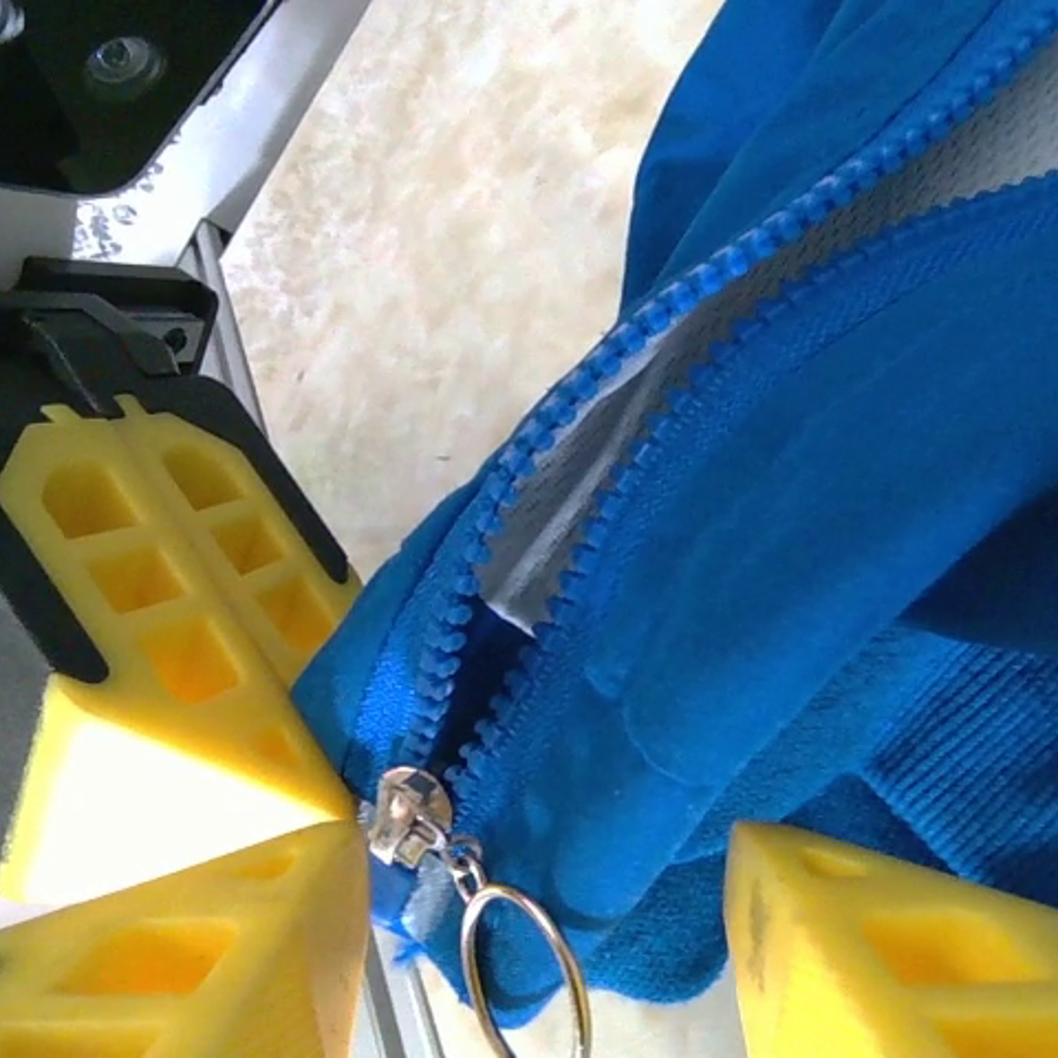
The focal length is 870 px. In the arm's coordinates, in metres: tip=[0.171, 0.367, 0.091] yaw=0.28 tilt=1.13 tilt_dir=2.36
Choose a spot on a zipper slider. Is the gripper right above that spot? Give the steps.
Zipper slider: at (413, 827)
Spot straight below the gripper: (603, 871)
Error right in the picture ≈ -0.018 m
Error up in the picture ≈ 0.005 m
Picture right, in the arm's axes = (cos(yaw), sin(yaw)) = (cos(0.28), sin(0.28)) = (0.961, 0.276)
Picture up, in the arm's axes = (-sin(yaw), cos(yaw)) = (-0.276, 0.961)
Move = error right × picture right + error up × picture up = -0.018 × (0.961, 0.276) + 0.005 × (-0.276, 0.961) = (-0.019, 0.000) m
Target = tip + move = (0.171, 0.367) + (-0.019, 0.000) = (0.152, 0.367) m
Length of the move = √((-0.019)² + 0.000²) = 0.019 m
Lined up (within 0.02 m)? 0.019 < 0.02, so yes
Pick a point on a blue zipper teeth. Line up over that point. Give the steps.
Blue zipper teeth: at (898, 148)
Spot straight below the gripper: (603, 871)
Error right in the picture ≈ 0.051 m
Error up in the picture ≈ 0.071 m
Picture right, in the arm's axes = (cos(yaw), sin(yaw)) = (cos(0.28), sin(0.28)) = (0.961, 0.276)
Picture up, in the arm's axes = (-sin(yaw), cos(yaw)) = (-0.276, 0.961)
Move = error right × picture right + error up × picture up = 0.051 × (0.961, 0.276) + 0.071 × (-0.276, 0.961) = (0.029, 0.082) m
Target = tip + move = (0.171, 0.367) + (0.029, 0.082) = (0.200, 0.449) m
Length of the move = √(0.029² + 0.082²) = 0.087 m
Already lined up (within 0.02 m)? 0.087 ≥ 0.02, so no
